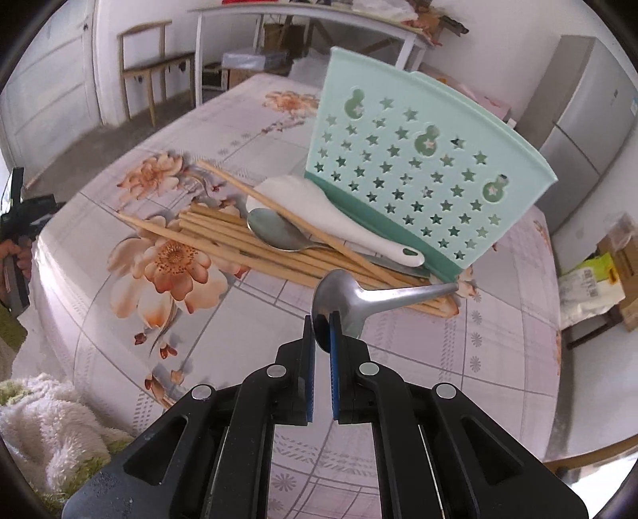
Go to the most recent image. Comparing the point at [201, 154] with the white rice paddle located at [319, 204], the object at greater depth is the point at [201, 154].
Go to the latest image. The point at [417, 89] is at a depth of 12.5 cm.
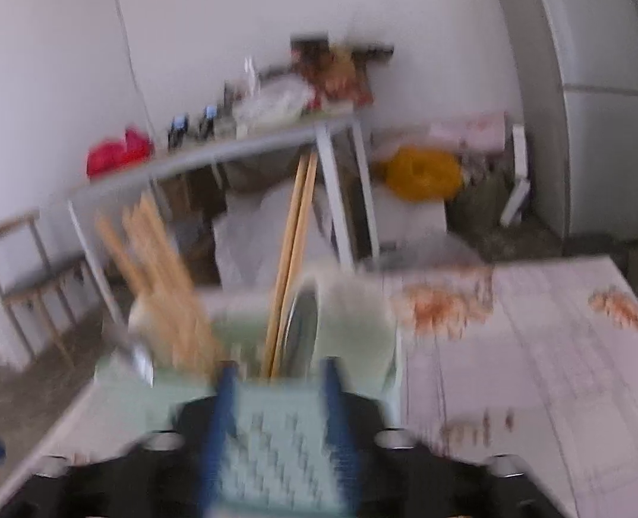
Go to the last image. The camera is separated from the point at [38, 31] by 143.5 cm.
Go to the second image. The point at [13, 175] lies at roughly 141.3 cm from the camera.
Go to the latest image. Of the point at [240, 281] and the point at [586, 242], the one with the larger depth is the point at [240, 281].
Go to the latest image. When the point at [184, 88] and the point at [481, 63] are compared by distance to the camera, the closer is the point at [481, 63].
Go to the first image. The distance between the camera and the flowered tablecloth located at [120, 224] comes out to 18.2 cm.
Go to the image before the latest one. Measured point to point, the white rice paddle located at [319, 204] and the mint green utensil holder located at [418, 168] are 9.8 cm apart.
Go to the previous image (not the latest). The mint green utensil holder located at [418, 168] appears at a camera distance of 16.8 cm.
